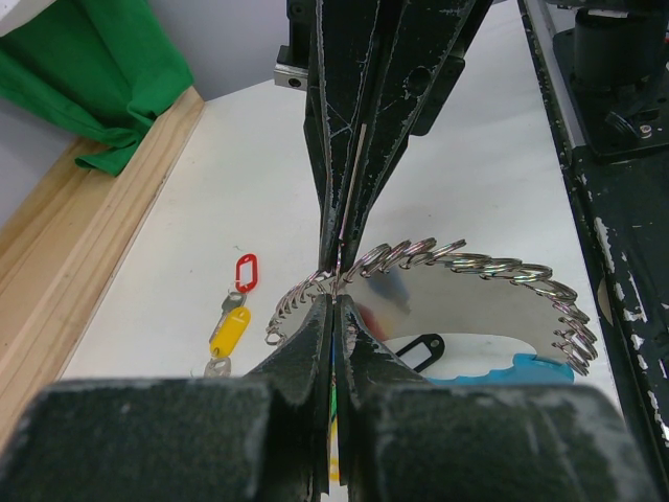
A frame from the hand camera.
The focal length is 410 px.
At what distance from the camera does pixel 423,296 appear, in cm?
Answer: Approximately 15.5 centimetres.
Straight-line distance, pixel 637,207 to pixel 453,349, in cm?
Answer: Approximately 16.1 centimetres.
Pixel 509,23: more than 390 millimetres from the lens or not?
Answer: Yes.
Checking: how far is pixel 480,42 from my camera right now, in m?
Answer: Approximately 0.495 metres.
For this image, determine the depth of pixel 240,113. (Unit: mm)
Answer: Approximately 638 millimetres.
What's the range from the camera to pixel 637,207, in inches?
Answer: Approximately 10.9 inches.
